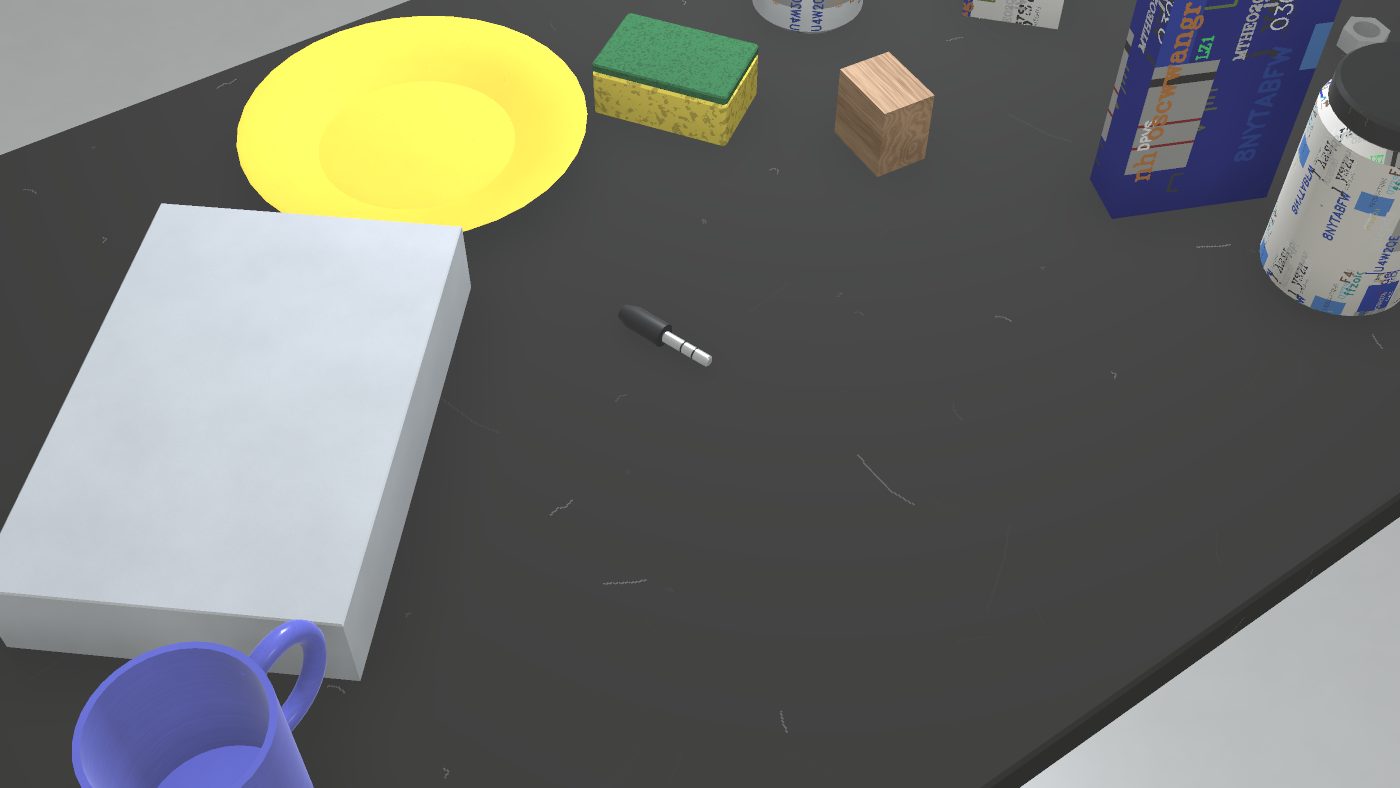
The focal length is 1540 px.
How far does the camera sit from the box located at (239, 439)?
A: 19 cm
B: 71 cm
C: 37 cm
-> B
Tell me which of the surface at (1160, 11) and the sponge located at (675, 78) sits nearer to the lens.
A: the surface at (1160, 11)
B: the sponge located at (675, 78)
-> A
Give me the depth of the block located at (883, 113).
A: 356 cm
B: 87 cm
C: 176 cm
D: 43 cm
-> B
